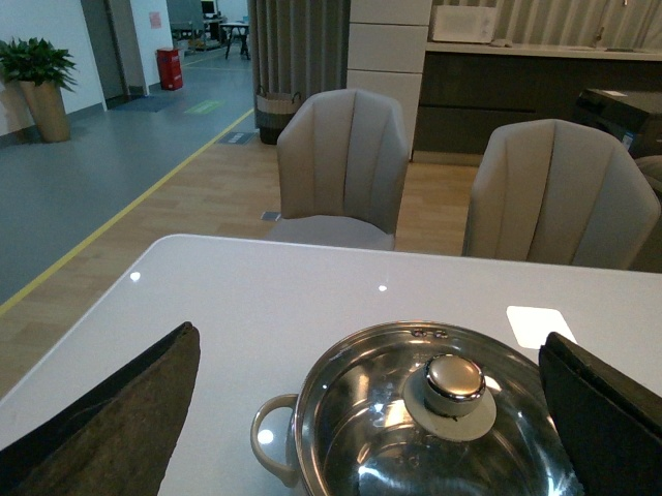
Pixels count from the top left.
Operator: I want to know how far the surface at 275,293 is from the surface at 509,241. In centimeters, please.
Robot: Around 83.6 cm.
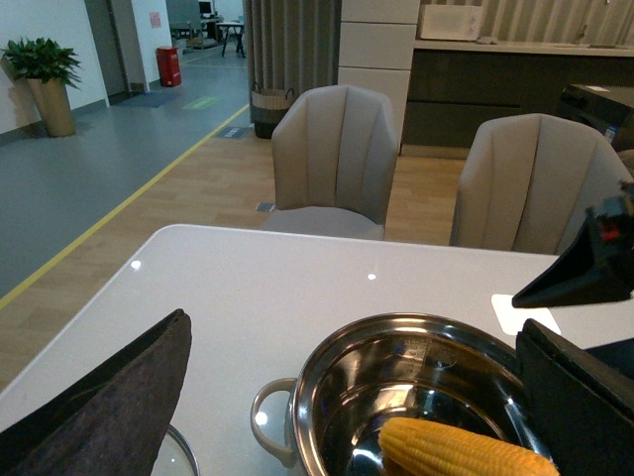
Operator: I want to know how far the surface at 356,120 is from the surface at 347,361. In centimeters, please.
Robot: Around 117.0 cm.
